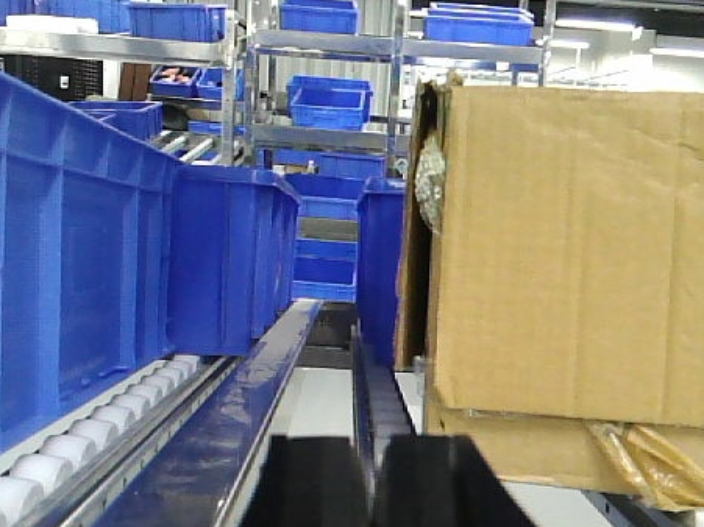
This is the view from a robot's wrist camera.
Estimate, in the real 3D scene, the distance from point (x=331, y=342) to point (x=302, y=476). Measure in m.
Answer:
1.019 m
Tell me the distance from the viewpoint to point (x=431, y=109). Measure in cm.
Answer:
40.4 cm
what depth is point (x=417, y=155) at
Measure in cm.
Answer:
40.6 cm
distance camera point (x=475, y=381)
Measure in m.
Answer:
0.375 m
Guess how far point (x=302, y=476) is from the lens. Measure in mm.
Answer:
97 mm
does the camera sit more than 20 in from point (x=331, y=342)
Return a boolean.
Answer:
true
